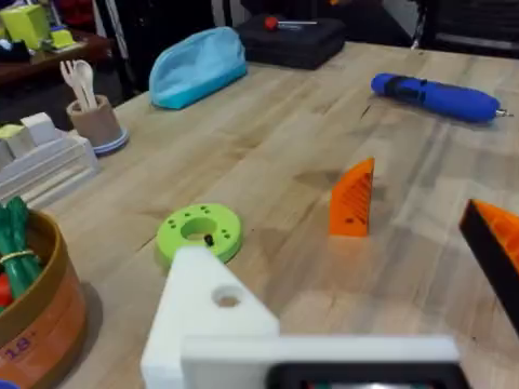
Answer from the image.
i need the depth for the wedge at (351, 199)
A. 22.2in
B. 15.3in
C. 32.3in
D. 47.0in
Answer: B
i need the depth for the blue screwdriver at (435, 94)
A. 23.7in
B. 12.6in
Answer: A
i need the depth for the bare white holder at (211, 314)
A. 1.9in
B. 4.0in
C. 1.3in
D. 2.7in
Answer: B
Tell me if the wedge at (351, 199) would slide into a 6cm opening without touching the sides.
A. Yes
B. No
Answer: A
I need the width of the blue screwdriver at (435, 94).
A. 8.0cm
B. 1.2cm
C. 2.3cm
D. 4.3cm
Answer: D
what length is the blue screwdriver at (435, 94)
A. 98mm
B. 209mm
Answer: B
